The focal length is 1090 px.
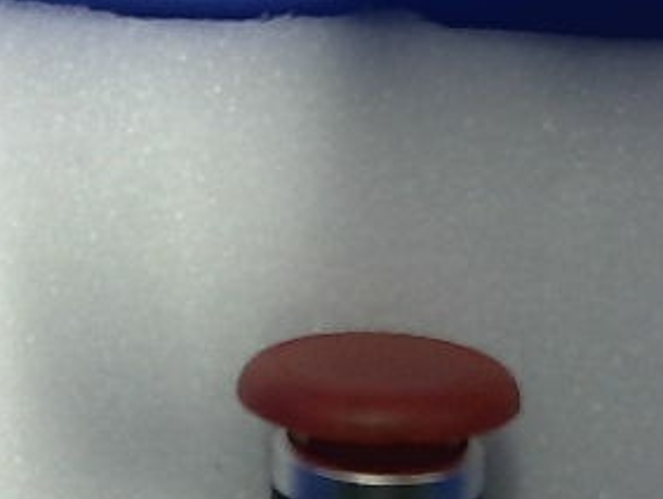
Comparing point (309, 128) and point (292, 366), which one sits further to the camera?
point (309, 128)

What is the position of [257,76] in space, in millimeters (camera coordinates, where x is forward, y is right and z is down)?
(166, -11, -26)

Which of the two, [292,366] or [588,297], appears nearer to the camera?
[292,366]

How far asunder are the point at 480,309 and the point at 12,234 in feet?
0.24

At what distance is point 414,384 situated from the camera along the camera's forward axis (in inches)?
5.31

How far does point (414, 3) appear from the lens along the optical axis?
0.17 m

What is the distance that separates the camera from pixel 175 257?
16.8 cm

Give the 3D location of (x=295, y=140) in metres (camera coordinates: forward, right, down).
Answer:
(0.166, -0.006, -0.017)

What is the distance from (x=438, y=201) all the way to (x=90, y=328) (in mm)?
58

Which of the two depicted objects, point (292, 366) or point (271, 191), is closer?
point (292, 366)

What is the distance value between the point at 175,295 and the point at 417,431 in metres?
0.05

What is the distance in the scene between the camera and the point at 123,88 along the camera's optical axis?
0.546 feet

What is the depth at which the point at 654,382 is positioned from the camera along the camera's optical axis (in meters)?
0.17

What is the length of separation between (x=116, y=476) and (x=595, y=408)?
0.07 metres

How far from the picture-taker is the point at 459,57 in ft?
0.54

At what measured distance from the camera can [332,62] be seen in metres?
0.17

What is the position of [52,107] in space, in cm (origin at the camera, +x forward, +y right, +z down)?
(16.7, -4.3, -2.2)

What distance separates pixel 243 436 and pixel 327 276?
2.8cm

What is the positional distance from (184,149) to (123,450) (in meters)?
0.05

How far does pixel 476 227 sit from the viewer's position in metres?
0.17

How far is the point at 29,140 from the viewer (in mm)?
167
